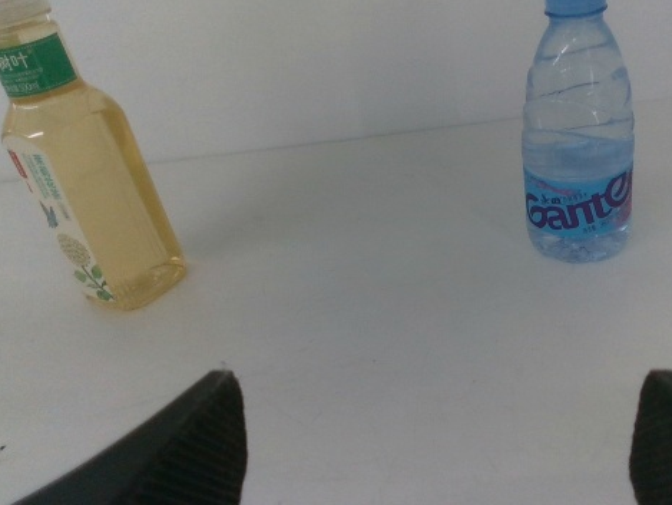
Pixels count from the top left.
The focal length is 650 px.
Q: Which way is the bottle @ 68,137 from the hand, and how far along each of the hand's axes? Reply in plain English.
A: 199 millimetres to the left, 4 millimetres up and 269 millimetres forward, relative to the hand.
